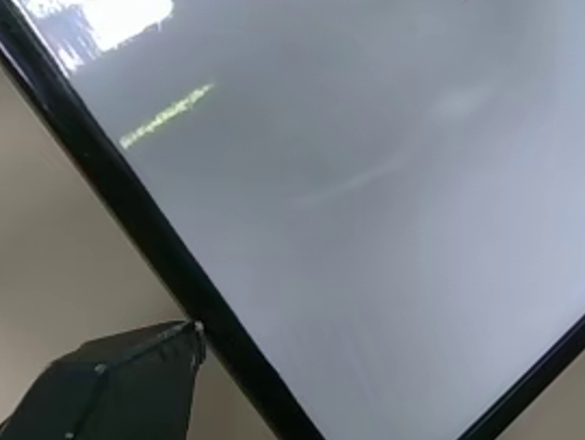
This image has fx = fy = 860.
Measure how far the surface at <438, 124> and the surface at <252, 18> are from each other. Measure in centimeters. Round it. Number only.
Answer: 3
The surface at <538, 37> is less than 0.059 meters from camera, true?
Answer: No
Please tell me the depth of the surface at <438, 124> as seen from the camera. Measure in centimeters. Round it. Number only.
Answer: 13
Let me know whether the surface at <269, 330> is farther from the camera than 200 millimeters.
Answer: No
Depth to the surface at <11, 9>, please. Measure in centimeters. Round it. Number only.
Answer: 12
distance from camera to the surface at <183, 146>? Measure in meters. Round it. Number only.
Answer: 0.12
